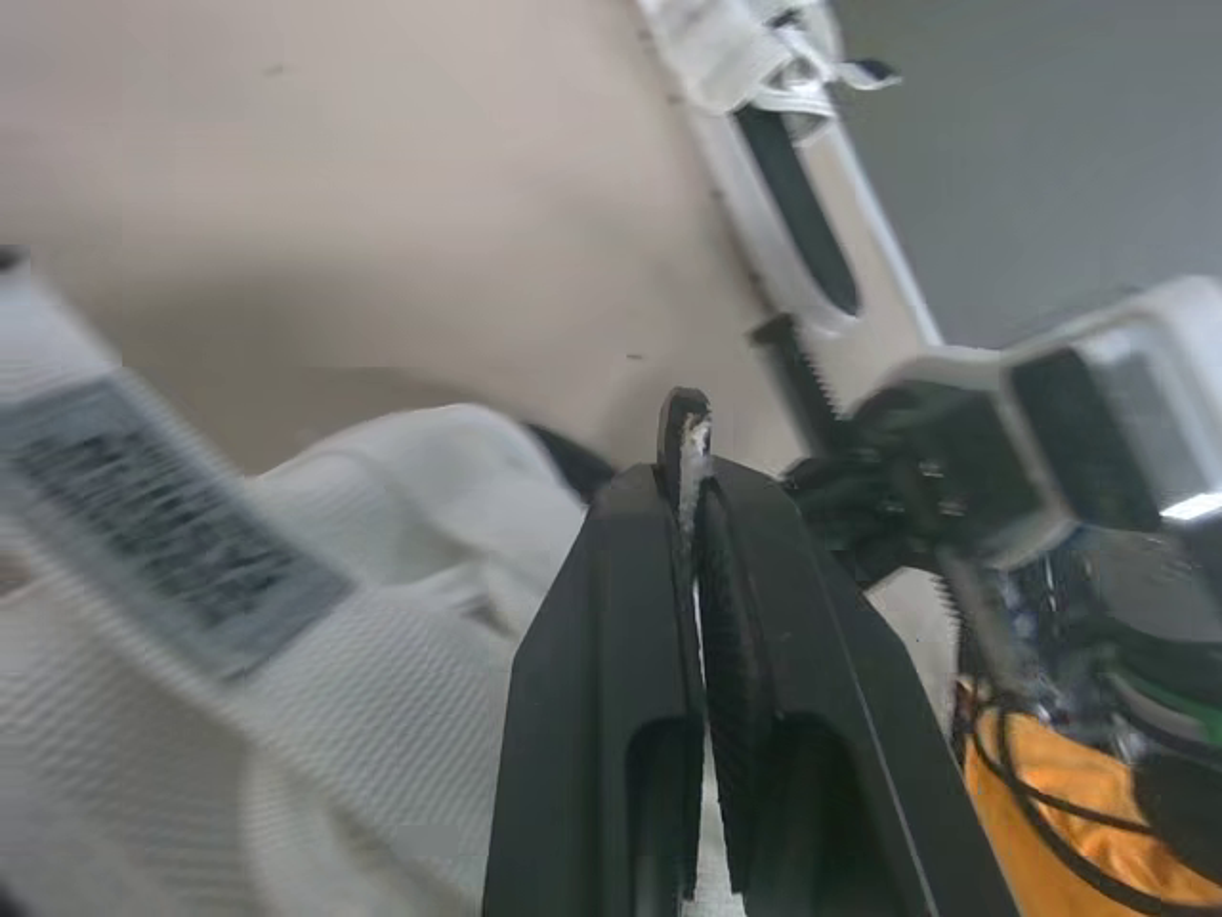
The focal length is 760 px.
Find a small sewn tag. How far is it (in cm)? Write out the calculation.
Pixel: (111, 486)
Edges: (17, 403), (287, 643)
Size in the image = √((287 − 17)² + (643 − 403)²) = 361 px
True size ≈ 3.7 cm
Distance = focal length × true size / size in the image = 760 × 3.7 / 361 = 7.8 cm
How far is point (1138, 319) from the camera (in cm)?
13.9
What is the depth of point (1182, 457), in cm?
14.0
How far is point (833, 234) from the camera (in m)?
0.413
